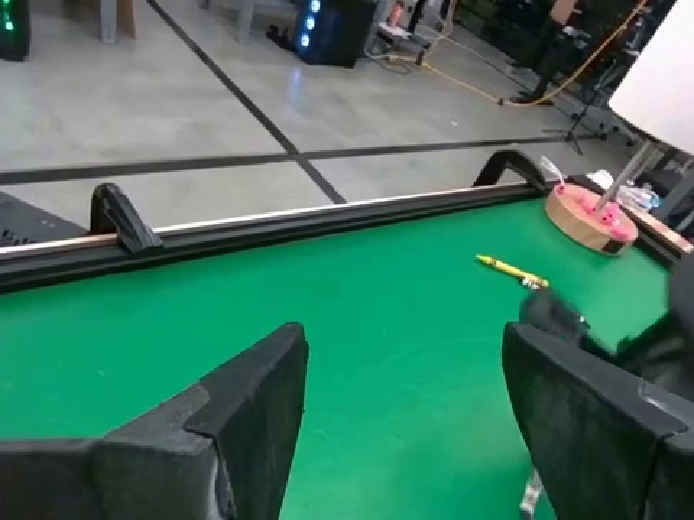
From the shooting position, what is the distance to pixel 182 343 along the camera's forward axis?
29.4 centimetres

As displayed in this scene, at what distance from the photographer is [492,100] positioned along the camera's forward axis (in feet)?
8.72

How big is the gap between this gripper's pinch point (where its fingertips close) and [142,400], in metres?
0.20

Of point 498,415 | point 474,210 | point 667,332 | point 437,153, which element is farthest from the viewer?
point 437,153

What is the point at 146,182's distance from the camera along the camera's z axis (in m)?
1.20

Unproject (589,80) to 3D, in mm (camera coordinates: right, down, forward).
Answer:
(1353, -1005, 2560)

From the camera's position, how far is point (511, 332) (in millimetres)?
101

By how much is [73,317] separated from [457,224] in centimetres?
38.3

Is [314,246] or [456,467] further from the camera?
[314,246]

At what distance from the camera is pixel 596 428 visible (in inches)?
2.73

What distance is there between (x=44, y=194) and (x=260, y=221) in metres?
0.92

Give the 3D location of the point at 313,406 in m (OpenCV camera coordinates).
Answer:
(-0.021, 0.091, 0.292)

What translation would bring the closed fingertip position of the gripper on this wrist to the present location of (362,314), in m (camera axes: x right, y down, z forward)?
(-0.001, 0.023, 0.259)

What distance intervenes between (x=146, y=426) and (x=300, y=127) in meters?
1.66

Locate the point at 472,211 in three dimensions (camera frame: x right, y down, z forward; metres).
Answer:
(0.150, -0.058, 0.557)

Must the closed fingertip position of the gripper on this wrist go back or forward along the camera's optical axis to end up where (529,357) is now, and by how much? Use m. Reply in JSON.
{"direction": "back", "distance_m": 0.019}

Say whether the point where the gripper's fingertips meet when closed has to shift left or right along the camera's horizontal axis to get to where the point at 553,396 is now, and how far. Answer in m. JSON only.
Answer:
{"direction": "right", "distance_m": 0.023}

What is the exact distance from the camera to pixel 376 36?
2241 mm

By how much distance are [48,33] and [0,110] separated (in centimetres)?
52.3

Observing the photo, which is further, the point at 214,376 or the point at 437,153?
the point at 437,153

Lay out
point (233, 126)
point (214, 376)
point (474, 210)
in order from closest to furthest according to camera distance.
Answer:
point (214, 376)
point (474, 210)
point (233, 126)

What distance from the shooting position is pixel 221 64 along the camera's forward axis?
1793 mm

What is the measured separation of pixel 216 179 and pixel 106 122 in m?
0.35

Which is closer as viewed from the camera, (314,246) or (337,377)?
(337,377)

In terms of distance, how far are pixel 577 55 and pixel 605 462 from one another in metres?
2.83

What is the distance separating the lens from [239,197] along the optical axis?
128.3 cm

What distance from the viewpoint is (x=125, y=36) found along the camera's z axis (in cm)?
171.8
